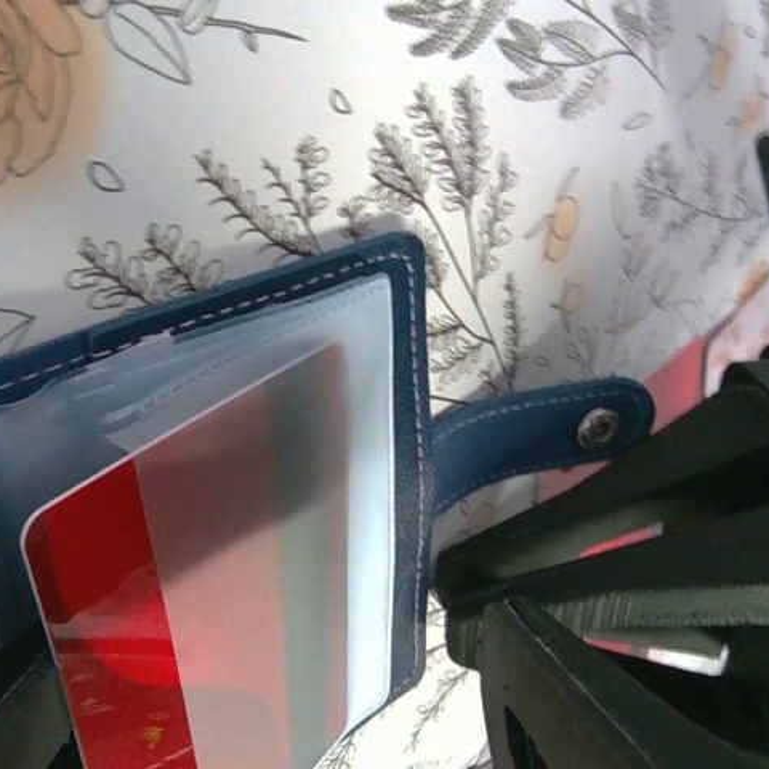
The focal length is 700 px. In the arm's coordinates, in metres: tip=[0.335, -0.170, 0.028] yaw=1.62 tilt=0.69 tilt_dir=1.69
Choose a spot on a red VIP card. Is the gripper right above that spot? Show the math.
Red VIP card: at (188, 551)
Spot straight below the gripper: (256, 595)
Gap right in the image ≈ -0.011 m
Gap up in the image ≈ 0.014 m
Image right, in the arm's axes = (cos(yaw), sin(yaw)) = (cos(1.62), sin(1.62)) = (-0.049, 0.999)
Image up, in the arm's axes = (-sin(yaw), cos(yaw)) = (-0.999, -0.049)
Move = gap right · image right + gap up · image up = -0.011 · (-0.049, 0.999) + 0.014 · (-0.999, -0.049) = (-0.013, -0.012) m
Goal = tip + move = (0.335, -0.170) + (-0.013, -0.012) = (0.322, -0.182) m
Distance to move = √((-0.013)² + (-0.012)²) = 0.018 m
Lined up (within 0.02 m)? 0.018 < 0.02, so yes
